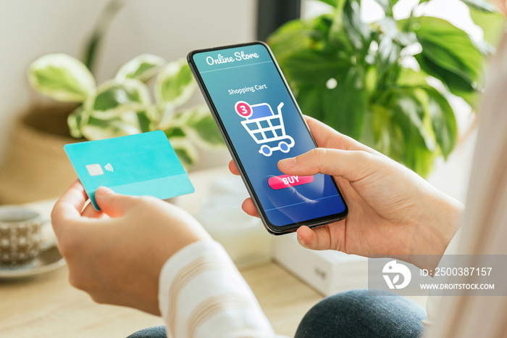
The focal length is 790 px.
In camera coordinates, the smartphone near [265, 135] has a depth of 663 millimeters.
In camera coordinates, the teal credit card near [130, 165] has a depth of 612 millimeters.
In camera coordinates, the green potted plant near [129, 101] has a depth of 948 millimeters.
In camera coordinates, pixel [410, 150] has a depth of 923 millimeters.
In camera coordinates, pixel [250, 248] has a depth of 878 millimeters.
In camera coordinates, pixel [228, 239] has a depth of 862 millimeters.
